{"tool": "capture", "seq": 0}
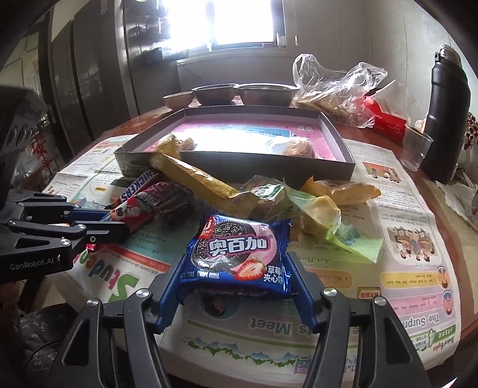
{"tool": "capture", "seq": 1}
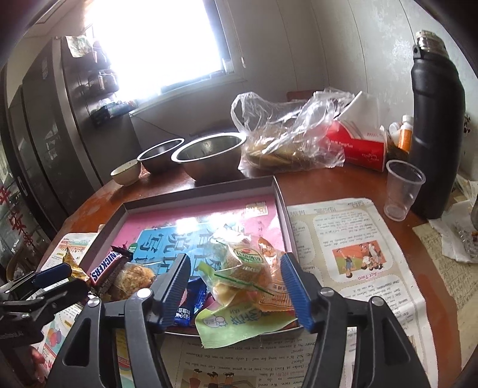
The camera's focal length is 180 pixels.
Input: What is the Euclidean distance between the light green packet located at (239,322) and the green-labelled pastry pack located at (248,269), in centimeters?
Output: About 4.5 centimeters.
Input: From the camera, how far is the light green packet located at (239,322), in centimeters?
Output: About 12.4 centimeters.
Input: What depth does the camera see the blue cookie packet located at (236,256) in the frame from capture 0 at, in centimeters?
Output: About 10.0 centimeters.
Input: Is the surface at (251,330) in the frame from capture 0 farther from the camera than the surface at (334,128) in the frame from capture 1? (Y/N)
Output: N.
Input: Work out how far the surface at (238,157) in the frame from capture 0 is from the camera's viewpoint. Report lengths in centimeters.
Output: About 17.2 centimeters.
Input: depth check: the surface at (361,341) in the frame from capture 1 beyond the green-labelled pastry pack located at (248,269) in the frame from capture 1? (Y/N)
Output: N.
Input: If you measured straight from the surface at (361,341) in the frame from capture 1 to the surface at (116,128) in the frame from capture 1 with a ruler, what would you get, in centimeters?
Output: About 140.6 centimeters.
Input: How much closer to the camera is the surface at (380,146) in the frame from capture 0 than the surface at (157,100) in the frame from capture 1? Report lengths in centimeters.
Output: 82.0 centimeters.
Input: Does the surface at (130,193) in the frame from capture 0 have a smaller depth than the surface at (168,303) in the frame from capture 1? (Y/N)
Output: N.
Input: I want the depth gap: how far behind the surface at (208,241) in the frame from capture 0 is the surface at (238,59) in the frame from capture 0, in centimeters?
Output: About 93.0 centimeters.
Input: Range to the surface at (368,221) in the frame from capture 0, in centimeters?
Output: About 14.7 centimeters.
